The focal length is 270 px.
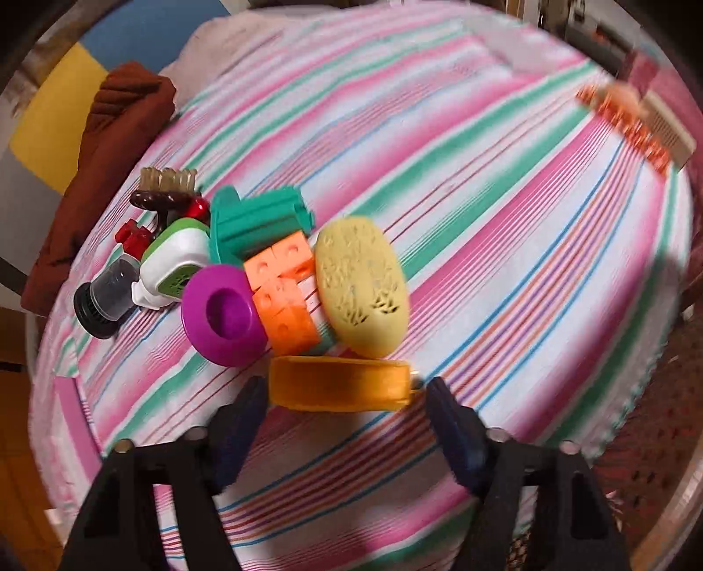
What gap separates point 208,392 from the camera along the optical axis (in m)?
0.15

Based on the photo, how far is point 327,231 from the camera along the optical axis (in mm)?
128

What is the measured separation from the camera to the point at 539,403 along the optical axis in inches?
4.11

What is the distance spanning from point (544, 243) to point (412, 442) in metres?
0.13

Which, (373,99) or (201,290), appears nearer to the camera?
(201,290)

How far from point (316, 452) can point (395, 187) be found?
0.511 ft

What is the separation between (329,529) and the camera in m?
0.12

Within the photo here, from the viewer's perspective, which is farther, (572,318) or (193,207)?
(193,207)

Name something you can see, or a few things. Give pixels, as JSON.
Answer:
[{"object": "orange ring", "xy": [338, 388]}]

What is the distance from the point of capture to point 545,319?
0.11 metres

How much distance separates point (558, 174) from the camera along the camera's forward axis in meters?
0.12

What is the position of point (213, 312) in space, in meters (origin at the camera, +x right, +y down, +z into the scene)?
(-0.064, 0.003, 0.120)

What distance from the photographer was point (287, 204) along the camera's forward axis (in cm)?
12.9

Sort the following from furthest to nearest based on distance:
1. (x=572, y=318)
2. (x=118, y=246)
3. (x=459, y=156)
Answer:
(x=118, y=246) → (x=459, y=156) → (x=572, y=318)

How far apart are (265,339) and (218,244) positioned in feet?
0.18

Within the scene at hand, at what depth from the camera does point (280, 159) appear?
0.18 meters

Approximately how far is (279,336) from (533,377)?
0.13 metres

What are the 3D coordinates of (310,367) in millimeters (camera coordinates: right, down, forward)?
(-15, 26, 113)
